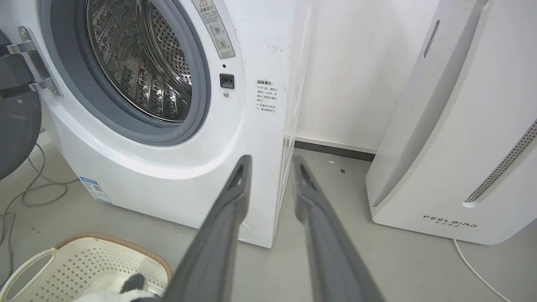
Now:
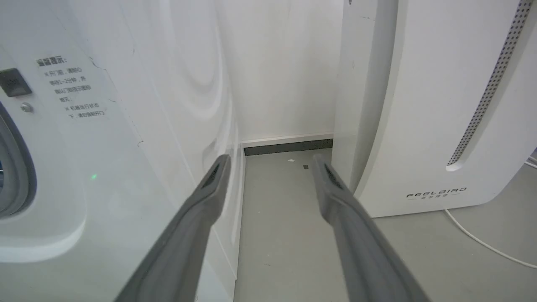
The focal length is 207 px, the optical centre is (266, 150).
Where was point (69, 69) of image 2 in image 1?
[271, 88]
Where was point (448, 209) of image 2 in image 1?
[456, 240]
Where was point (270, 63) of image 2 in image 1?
[341, 79]
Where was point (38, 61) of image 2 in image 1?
[258, 80]
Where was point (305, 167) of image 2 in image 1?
[342, 171]
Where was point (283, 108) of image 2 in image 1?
[339, 117]
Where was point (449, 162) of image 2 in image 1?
[466, 200]
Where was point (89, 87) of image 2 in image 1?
[275, 98]
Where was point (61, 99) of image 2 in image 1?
[257, 99]
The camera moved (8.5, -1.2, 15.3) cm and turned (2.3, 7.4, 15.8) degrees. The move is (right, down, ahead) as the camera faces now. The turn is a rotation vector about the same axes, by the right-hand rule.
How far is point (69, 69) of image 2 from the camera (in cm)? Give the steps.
Match in image 1: (271, 88)
Lens distortion: too large to triangulate
Depth by eye ≈ 13.8 cm
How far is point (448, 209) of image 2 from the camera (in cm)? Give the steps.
Match in image 1: (456, 240)
Lens distortion: too large to triangulate
Depth by eye ≈ 54.1 cm
